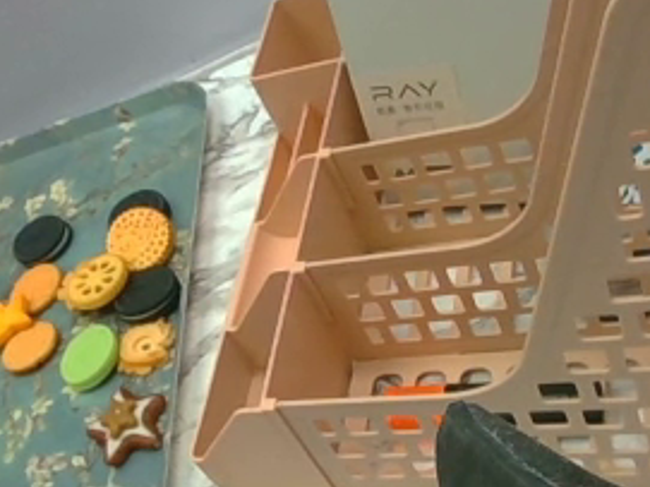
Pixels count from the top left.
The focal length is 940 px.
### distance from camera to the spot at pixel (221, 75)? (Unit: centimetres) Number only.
77.4

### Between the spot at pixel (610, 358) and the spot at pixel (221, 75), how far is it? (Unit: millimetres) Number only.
498

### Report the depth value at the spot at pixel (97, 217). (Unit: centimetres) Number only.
70.0

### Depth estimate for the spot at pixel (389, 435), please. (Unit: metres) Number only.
0.419

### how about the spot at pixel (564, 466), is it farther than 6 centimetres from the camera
yes

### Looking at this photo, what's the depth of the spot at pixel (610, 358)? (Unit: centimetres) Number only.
34.8

